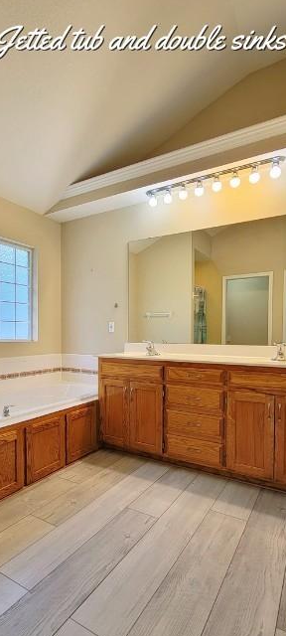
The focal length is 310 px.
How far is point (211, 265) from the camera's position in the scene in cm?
283

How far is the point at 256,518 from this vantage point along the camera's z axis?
72.0 inches

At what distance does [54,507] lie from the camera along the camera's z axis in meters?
1.89

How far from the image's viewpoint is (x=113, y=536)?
1629mm

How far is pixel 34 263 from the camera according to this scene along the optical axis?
348 cm

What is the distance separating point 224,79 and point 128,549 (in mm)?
3349

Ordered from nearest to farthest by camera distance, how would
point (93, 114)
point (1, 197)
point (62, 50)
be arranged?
point (62, 50) < point (93, 114) < point (1, 197)

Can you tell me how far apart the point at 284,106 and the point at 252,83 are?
362mm

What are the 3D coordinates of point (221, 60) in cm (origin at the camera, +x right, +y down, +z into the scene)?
(59, -194, 253)

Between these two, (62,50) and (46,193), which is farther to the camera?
(46,193)

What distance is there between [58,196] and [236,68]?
1.88 meters

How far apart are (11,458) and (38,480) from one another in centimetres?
32

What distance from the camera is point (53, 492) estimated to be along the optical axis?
207cm

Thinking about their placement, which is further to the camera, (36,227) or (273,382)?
(36,227)

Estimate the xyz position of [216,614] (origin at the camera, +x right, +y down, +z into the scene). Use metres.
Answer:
(0.30, 1.19, 1.18)

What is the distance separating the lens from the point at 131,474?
237 cm

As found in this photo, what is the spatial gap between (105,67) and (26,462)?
2.84m

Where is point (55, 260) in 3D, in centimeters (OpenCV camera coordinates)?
(-104, -66, 372)

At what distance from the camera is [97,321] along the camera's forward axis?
351 cm

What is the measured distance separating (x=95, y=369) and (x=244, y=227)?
81.6 inches

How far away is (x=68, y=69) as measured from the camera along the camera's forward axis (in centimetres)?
222

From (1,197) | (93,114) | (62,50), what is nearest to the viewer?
(62,50)
